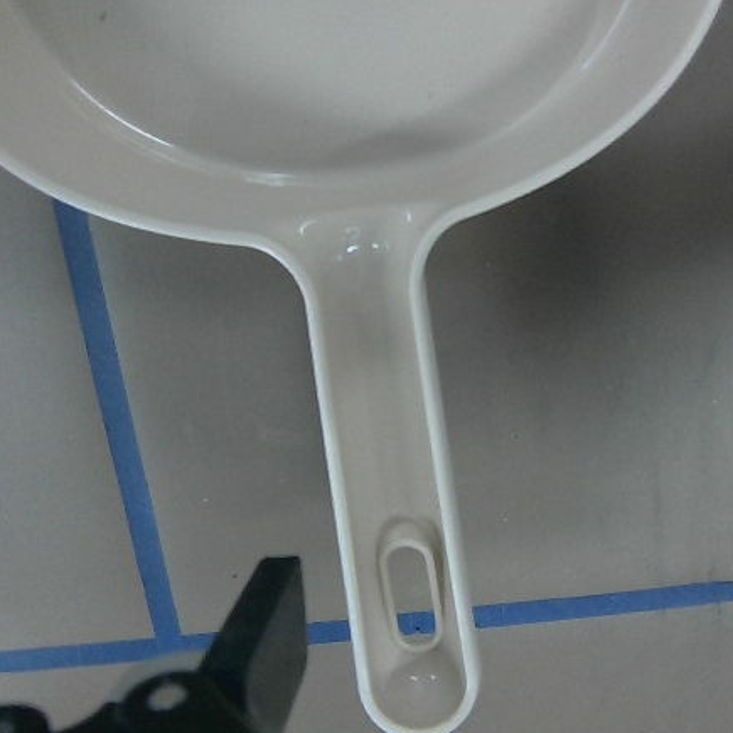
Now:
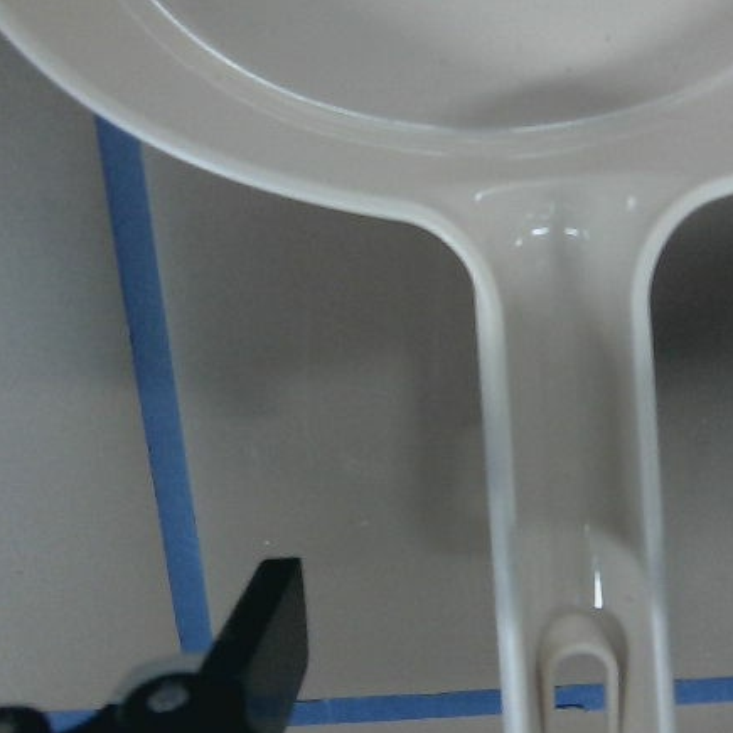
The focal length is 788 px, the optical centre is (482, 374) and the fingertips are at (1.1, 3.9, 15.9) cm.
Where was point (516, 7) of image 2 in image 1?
[358, 78]
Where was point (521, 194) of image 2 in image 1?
[332, 222]
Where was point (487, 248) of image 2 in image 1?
[310, 264]
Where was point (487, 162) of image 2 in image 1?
[316, 199]
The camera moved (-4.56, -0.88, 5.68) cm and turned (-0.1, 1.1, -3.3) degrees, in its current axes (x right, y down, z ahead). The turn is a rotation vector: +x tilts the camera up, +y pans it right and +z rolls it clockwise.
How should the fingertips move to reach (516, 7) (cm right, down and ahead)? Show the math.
Same point in image 1: (358, 78)
Lens distortion: small
Corrected for the turn = (358, 78) rotated by (0.1, -1.1, 3.3) degrees = (360, 68)
Parallax in x = 360 − 516 = -156 px
Pixels from centre = 360 − 482 = -122 px
Depth = (focal length × move right − pixels from centre × move ahead) / parallax = (788 × (-4.56) − (-122) × 5.68) / (-156) = (-3593.28 − (-692.96)) / (-156) = -2900.32 / (-156) = 18.6 cm
Right of the camera = (x − centre x) × depth / focal length = (516 − 482) × 18.6 / 788 = 0.8 cm
Down from the camera = (y − centre y) × depth / focal length = (7 − 374) × 18.6 / 788 = -8.7 cm
From the fingertips = (right, down, depth) − fingertips = (0.8, -8.7, 18.6) − (1.1, 3.9, 15.9) = (-0.3, -12.6, 2.7) cm
Between the fingers? no
